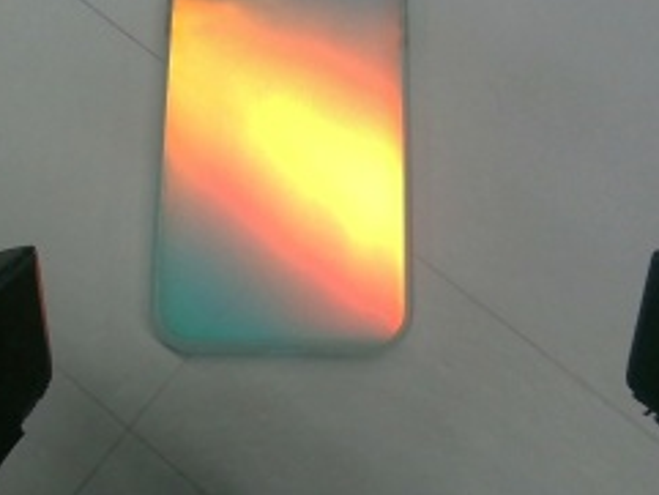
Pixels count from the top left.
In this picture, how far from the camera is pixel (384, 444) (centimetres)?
17
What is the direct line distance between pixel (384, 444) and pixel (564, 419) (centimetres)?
5
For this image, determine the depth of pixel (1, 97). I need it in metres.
0.18
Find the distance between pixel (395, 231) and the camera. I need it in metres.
0.18
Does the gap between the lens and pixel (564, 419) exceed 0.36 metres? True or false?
false
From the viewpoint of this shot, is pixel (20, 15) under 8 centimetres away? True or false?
false
